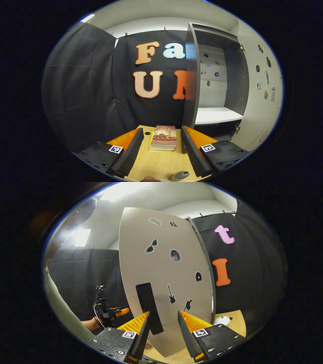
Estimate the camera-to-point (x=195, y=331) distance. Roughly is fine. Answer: 0.06 m
